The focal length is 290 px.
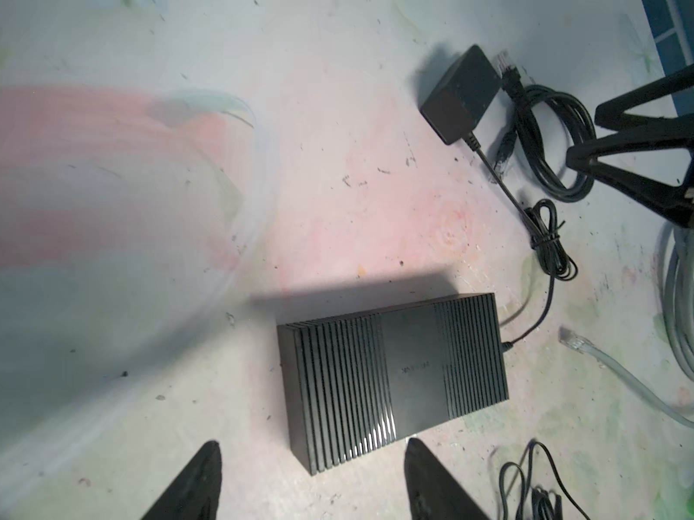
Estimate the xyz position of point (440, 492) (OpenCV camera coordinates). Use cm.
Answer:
(2.1, 5.0, 6.6)

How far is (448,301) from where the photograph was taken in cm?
18.5

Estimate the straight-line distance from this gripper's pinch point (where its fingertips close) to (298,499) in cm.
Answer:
9.0

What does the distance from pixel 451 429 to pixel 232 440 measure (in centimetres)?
15.0

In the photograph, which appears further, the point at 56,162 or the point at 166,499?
the point at 56,162

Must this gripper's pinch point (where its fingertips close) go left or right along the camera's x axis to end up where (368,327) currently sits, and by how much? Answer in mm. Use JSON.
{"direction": "right", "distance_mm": 23}

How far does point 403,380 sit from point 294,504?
87 mm

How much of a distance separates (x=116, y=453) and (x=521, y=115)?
348 mm

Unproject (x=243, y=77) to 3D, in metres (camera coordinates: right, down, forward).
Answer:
(-0.060, -0.097, 0.169)

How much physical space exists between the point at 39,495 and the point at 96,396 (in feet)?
0.134

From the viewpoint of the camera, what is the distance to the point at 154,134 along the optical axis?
14.2 centimetres

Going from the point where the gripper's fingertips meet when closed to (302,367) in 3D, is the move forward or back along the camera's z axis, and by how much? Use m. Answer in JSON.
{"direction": "forward", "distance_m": 0.046}

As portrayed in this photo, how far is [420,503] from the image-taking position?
0.076m

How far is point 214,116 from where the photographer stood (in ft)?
0.518

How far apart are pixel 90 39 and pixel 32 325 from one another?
0.129 meters

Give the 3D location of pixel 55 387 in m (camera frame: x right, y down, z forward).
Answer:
(-0.126, 0.051, 0.107)

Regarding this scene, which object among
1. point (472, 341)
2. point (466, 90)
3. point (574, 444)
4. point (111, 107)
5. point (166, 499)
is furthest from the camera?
point (574, 444)

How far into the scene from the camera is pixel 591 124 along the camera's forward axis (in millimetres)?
315

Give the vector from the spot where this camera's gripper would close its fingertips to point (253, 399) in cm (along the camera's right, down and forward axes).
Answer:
(-3.7, 1.2, 5.7)

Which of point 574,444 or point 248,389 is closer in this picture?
point 248,389

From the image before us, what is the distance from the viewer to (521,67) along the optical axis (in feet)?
0.975

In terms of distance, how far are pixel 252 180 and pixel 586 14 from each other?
0.410 meters

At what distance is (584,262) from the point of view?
1.012 ft

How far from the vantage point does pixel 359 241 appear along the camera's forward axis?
19.1cm

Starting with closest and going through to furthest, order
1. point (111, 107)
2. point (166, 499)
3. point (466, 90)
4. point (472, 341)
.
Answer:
point (166, 499) < point (111, 107) < point (472, 341) < point (466, 90)

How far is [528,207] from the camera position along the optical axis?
268 mm

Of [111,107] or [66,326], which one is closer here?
[66,326]
